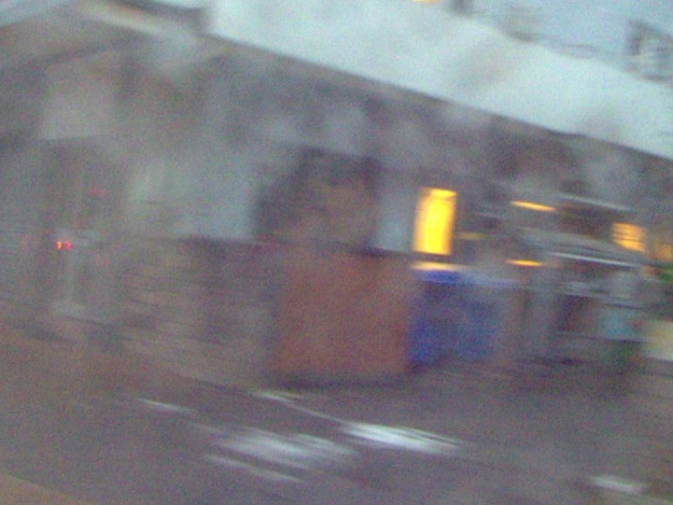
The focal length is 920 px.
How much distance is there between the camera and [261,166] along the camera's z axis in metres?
11.1

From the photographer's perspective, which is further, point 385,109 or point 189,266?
point 385,109

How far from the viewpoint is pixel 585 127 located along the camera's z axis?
1230 centimetres

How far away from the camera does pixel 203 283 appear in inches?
361

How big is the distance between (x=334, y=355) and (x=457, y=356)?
8.37ft

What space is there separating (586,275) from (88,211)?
720cm

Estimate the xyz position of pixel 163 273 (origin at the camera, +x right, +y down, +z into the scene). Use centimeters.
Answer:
(-177, 22, 962)

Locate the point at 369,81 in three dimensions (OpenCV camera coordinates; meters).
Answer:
(0.38, -1.85, 10.51)

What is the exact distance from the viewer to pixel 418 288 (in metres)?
10.5

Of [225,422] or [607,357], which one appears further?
[607,357]

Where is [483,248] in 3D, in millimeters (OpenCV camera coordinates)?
(2151, -49, 13333)

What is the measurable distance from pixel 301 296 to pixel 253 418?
190 cm

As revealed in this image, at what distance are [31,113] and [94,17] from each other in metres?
4.02

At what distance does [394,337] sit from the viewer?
10186 millimetres

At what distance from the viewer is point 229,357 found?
29.0 ft

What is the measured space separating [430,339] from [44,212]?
4995 millimetres

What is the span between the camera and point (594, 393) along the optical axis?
1188 cm

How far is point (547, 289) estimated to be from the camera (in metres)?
12.6

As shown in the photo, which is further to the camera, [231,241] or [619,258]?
[619,258]

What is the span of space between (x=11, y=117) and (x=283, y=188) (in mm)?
4144

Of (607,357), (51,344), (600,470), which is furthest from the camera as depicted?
(607,357)

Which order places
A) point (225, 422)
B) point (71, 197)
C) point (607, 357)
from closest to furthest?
point (225, 422)
point (71, 197)
point (607, 357)

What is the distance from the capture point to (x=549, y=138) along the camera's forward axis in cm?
1257
